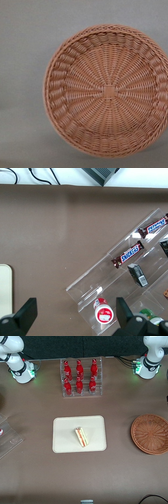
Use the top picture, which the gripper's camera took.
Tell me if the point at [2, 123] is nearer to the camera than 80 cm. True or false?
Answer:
true
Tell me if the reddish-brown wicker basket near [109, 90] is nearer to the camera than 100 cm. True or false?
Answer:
true
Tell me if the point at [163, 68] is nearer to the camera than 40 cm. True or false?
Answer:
false
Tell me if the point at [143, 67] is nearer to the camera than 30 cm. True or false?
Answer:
false
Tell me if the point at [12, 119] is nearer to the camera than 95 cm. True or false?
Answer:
true
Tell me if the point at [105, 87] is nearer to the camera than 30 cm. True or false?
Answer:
false
